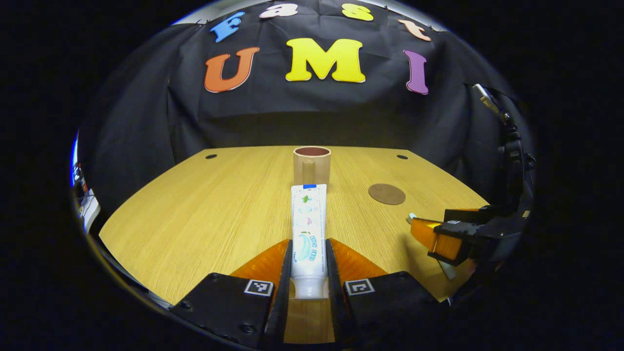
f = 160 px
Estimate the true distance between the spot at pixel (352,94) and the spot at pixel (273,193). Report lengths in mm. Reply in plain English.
The straight-line distance between the spot at pixel (352,94) and the spot at pixel (273,193) is 529mm.

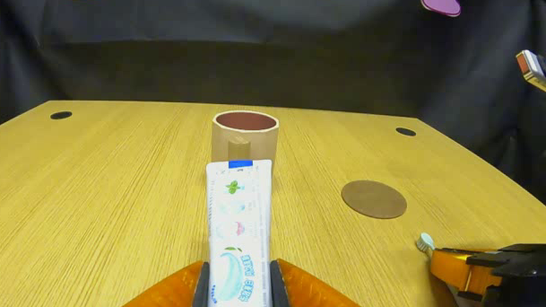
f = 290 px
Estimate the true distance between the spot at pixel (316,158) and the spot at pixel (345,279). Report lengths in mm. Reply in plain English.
The straight-line distance between the spot at pixel (316,158) and the spot at pixel (345,279) is 251mm.

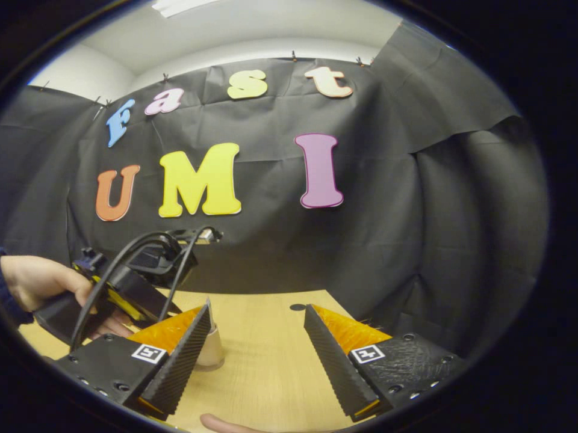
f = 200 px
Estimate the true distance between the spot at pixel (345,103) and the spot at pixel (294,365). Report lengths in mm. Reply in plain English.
The straight-line distance between the spot at pixel (345,103) and the spot at pixel (294,365) is 972mm.

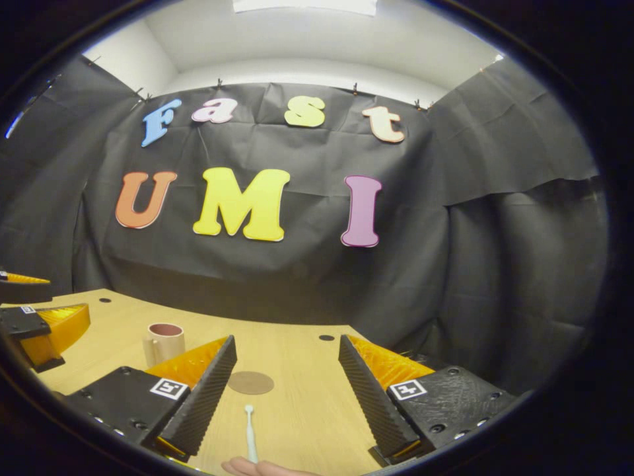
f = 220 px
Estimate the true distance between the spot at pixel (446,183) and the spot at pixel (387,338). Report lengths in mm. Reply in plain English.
The straight-line distance between the spot at pixel (446,183) and the spot at pixel (387,338) is 798mm.

